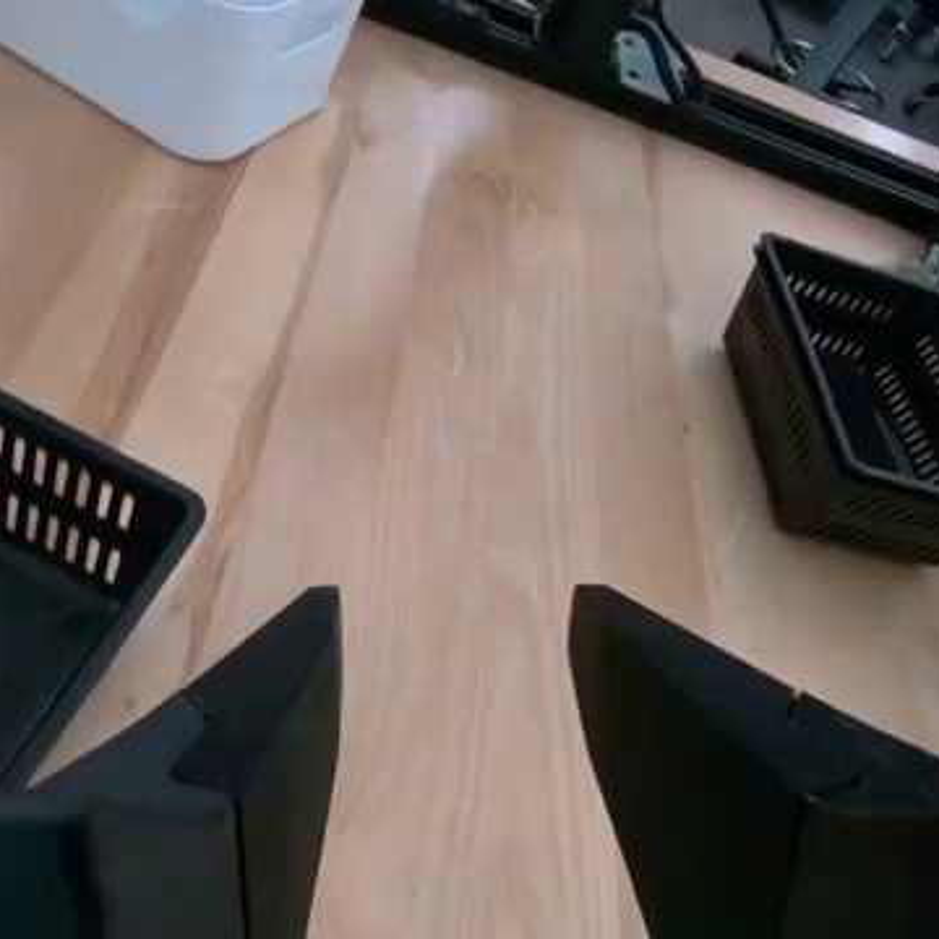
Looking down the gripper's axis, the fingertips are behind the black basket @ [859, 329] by 13.4 inches.
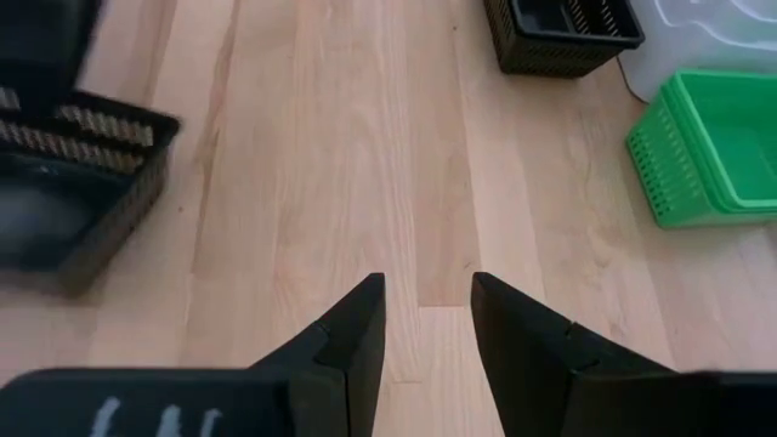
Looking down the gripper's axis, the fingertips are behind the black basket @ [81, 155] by 5.6 inches.
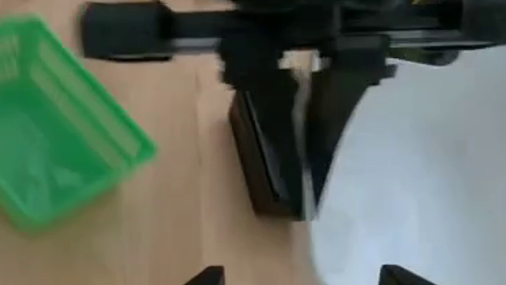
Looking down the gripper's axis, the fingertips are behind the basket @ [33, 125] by 10.0 inches.
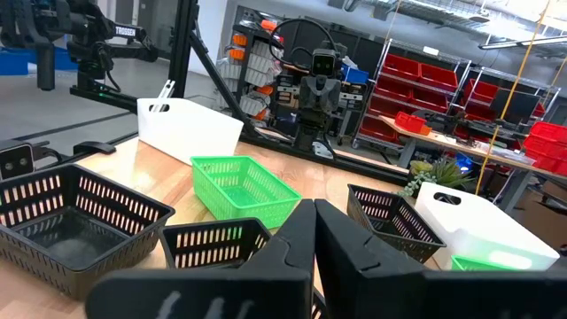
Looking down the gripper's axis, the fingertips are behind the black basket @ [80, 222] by 6.9 inches.
